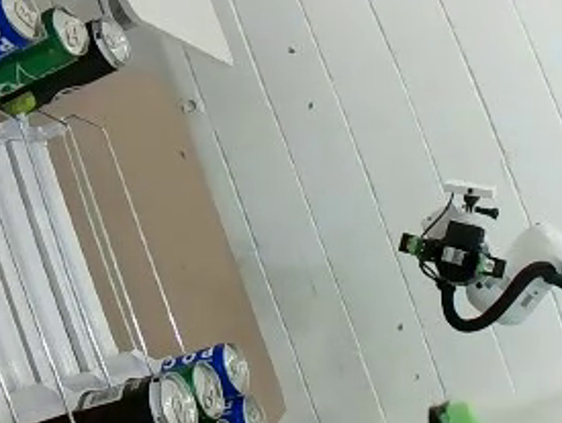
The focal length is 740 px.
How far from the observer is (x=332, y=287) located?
2155mm

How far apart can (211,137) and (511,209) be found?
0.911m

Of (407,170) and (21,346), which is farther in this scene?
(407,170)

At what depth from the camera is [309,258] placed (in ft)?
7.115

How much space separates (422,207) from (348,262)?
26.6cm

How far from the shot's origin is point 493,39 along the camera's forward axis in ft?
6.588

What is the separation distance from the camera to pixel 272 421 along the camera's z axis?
43.48 inches

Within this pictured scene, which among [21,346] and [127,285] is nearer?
[21,346]

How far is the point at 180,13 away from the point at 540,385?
1.410 m

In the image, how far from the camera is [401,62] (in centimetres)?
207.0

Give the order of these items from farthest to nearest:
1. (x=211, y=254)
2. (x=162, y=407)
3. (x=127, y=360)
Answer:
(x=211, y=254) → (x=127, y=360) → (x=162, y=407)

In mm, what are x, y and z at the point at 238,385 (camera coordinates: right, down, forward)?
(-39, 159, 665)

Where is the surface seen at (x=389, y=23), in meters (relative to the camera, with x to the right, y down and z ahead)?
(0.313, -0.538, 2.070)

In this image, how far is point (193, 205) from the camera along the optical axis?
1112 mm

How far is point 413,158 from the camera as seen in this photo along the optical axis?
2075mm

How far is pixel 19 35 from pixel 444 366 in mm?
1775

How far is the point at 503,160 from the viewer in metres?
2.019
